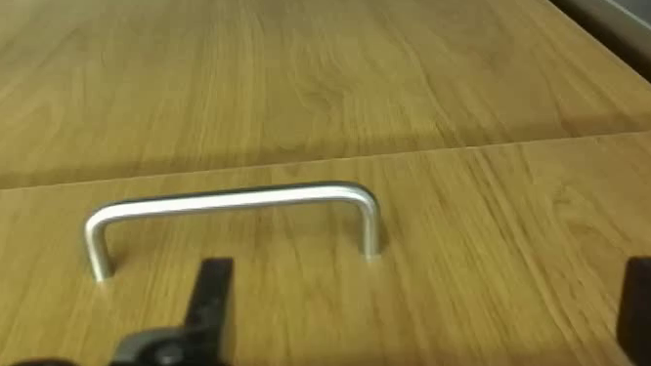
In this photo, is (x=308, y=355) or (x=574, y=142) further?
(x=574, y=142)

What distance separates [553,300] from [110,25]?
17.05 inches

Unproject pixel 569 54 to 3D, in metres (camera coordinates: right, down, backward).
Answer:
(0.150, -0.080, -0.455)

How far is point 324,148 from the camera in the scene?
14.26 inches

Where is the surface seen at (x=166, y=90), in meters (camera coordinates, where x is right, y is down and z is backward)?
(-0.099, -0.058, -0.443)

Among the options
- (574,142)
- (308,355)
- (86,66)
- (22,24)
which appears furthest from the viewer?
(22,24)

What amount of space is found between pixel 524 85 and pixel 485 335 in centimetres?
22.4

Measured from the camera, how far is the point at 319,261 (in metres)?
0.271

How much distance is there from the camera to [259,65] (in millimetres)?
472

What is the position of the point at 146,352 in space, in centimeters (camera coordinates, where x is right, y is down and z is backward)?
(-2.9, 2.7, -11.3)

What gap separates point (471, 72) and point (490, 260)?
19.9 centimetres

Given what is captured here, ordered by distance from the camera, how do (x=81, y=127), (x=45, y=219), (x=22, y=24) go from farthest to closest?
1. (x=22, y=24)
2. (x=81, y=127)
3. (x=45, y=219)

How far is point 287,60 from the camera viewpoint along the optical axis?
47.6cm

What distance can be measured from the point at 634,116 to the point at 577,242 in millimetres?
134

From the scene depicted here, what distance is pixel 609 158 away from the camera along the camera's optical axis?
32.5cm

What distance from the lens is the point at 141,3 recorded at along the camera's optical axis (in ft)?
2.003

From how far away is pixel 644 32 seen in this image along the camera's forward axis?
43.4 centimetres

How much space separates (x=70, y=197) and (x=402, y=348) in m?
0.170

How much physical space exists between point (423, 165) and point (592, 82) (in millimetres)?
147

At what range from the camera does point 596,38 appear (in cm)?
49.3

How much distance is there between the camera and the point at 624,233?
0.277m

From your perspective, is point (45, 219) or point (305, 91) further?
point (305, 91)

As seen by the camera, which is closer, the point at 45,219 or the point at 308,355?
the point at 308,355
